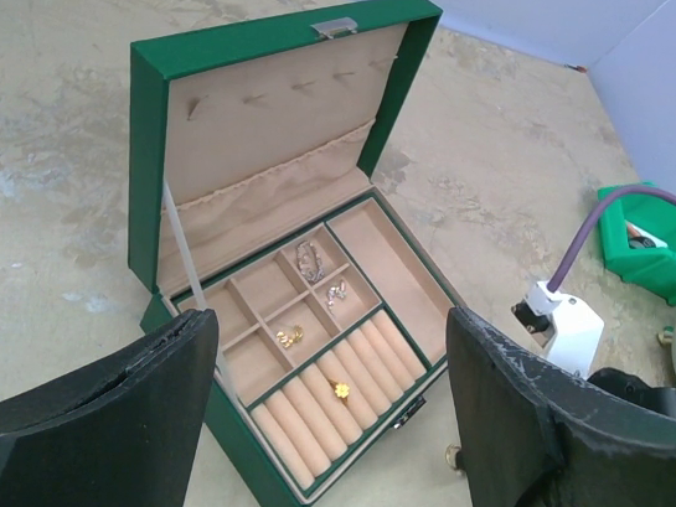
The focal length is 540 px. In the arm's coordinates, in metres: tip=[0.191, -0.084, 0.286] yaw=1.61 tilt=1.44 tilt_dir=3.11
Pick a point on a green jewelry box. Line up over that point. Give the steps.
Green jewelry box: pixel (267, 97)
Going straight down, the gripper lands at: (155, 472)
Offset right in the picture ~ -0.001 m
Offset up in the picture ~ 0.188 m
Picture right, in the arm's axes = (cos(yaw), sin(yaw)) = (cos(1.61), sin(1.61)) = (-0.039, 0.999)
Picture up, in the arm's axes = (-sin(yaw), cos(yaw)) = (-0.999, -0.039)
Move = offset right * picture right + offset up * picture up = -0.001 * (-0.039, 0.999) + 0.188 * (-0.999, -0.039) = (-0.188, -0.008) m
Goal = tip + move = (0.191, -0.084) + (-0.188, -0.008) = (0.003, -0.092) m
Length of the move = sqrt((-0.188)**2 + (-0.008)**2) = 0.188 m
Lined up already (within 0.02 m)? 0.188 >= 0.02, so no
